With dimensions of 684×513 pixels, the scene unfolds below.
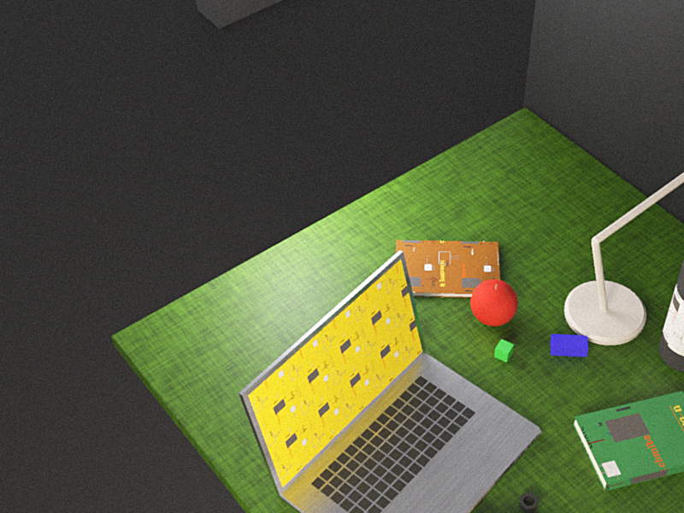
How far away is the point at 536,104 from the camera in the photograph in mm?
2287

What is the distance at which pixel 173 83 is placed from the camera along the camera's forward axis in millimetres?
3772

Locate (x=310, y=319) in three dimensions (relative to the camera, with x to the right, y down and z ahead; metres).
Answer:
(-0.053, 0.107, 1.951)

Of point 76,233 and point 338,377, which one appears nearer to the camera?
point 338,377

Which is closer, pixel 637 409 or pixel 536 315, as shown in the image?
pixel 637 409

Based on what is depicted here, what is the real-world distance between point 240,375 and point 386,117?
6.205ft

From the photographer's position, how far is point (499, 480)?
5.658 feet

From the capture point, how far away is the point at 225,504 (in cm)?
270.3

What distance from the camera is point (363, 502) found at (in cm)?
169.5

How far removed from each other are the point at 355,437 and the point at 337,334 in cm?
18.5

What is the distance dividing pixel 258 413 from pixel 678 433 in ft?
2.136

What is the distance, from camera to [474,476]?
172.1 cm

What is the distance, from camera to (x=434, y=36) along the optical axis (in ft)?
12.818

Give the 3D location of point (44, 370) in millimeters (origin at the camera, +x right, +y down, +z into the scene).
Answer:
(-776, 298, 2985)

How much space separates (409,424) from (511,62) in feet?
7.397

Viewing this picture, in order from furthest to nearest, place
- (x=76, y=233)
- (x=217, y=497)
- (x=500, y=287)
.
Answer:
(x=76, y=233), (x=217, y=497), (x=500, y=287)

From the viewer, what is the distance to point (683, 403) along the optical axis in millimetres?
1790

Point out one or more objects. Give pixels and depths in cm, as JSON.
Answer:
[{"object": "nut", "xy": [530, 498], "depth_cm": 169.9}, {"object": "cube", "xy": [504, 350], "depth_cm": 186.7}]
